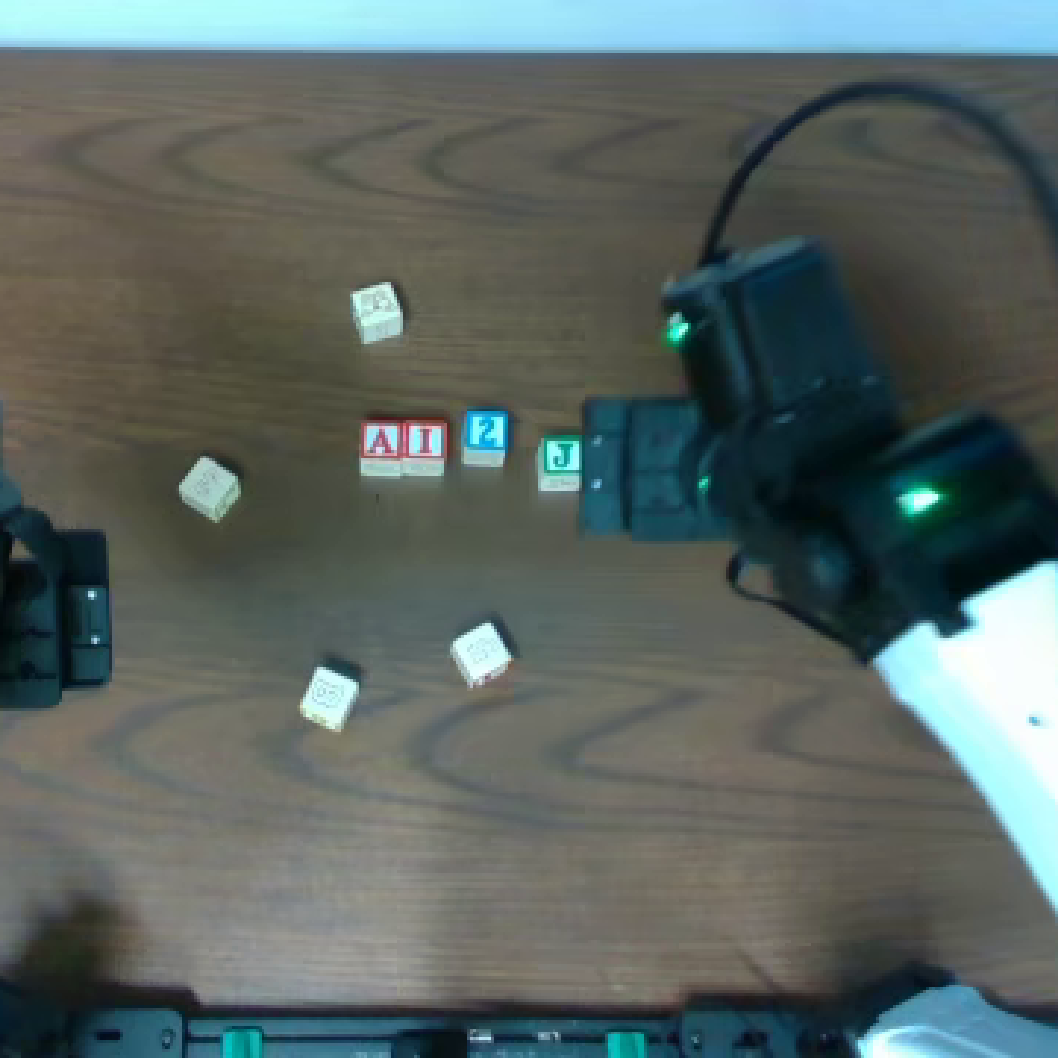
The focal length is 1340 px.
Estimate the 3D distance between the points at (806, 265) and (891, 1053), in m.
0.392
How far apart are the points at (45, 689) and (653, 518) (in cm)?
28.2
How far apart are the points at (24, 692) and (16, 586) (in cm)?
4.6
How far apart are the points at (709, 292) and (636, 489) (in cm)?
13.8
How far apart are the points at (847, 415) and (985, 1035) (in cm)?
30.6
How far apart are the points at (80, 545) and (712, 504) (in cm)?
26.7
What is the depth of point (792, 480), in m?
0.494
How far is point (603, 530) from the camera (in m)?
0.651
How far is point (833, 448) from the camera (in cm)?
49.6
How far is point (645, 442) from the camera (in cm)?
61.7
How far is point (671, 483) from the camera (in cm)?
62.1
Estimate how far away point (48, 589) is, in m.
0.523
